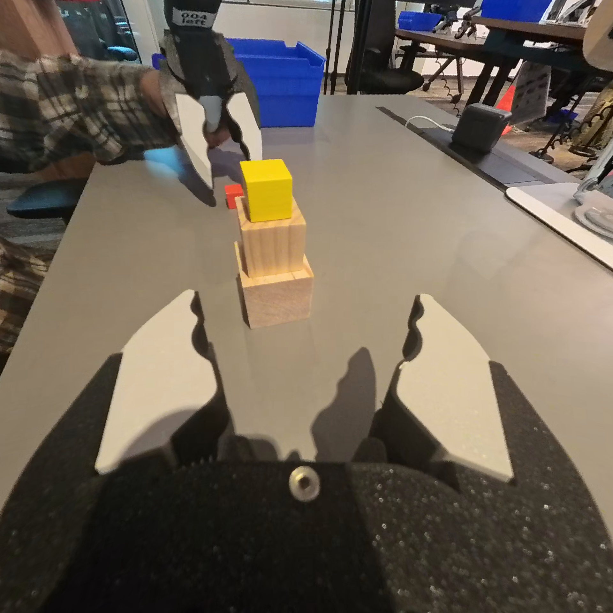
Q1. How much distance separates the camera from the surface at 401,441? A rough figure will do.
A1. Estimated at 7 cm.

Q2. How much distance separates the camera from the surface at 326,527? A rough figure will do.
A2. Estimated at 4 cm.

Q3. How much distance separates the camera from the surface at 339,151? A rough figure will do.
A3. Estimated at 46 cm.

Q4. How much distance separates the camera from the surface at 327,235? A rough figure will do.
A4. Estimated at 30 cm.

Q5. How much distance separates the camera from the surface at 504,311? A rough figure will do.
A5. Estimated at 24 cm.

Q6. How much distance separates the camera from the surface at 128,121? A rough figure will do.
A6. Estimated at 33 cm.

